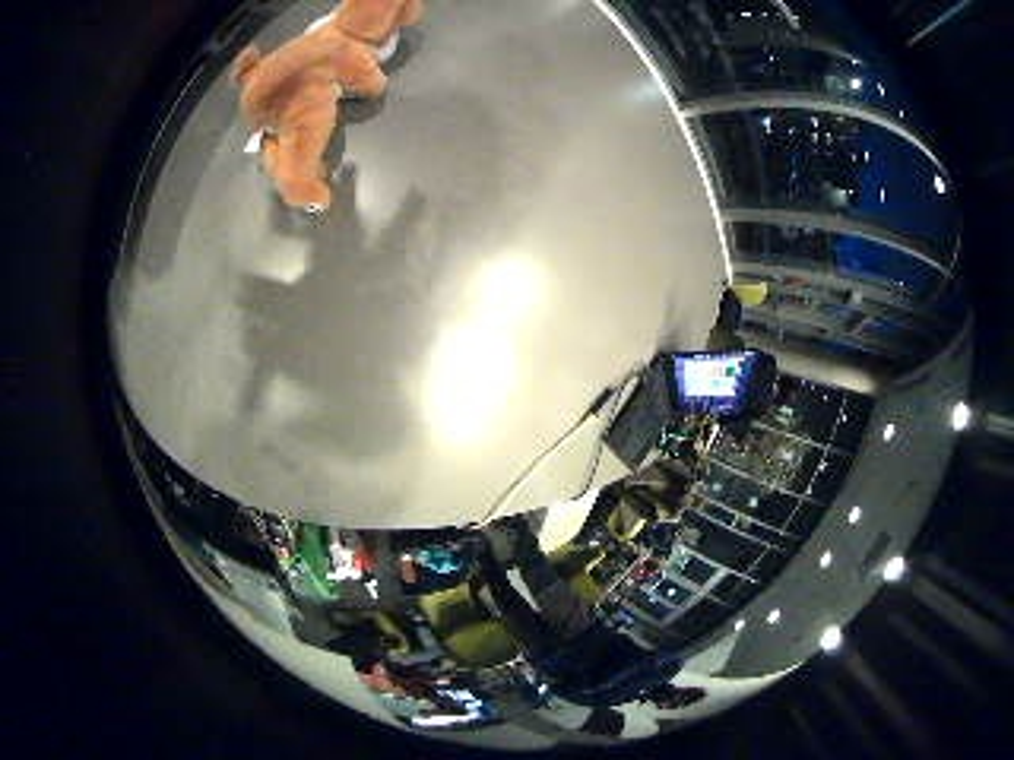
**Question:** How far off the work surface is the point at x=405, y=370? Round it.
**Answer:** Measured up from the work surface, the point at x=405, y=370 is at 0 in.

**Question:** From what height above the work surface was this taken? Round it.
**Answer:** The lens's height over the work surface is 9 in.

